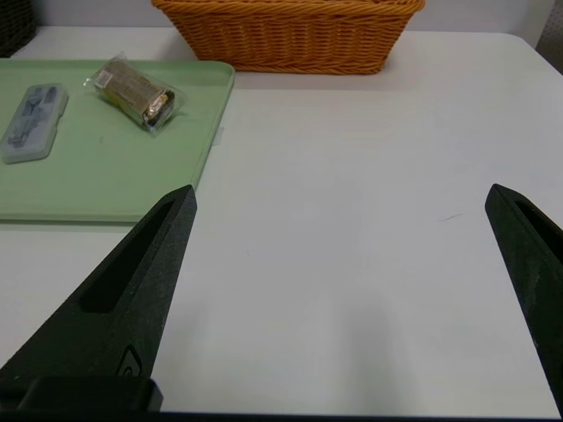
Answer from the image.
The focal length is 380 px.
Tell me the distance from the camera to the point at (519, 247).
Answer:
9.4cm.
How far away from the viewer does the point at (212, 220) sit?
Answer:
28.4cm.
Could you tell me how far apart the point at (212, 220) and the point at (519, 247) really are?
Answer:
22.1cm.
What's the straight distance from the point at (246, 216) over to the point at (104, 119)?
Answer:
20.7cm.
What is the depth value of the point at (23, 77)?
Answer:
46.8cm.
Could you tell me how far apart the point at (456, 239) and the point at (23, 77) really are?
Answer:
50.8cm.
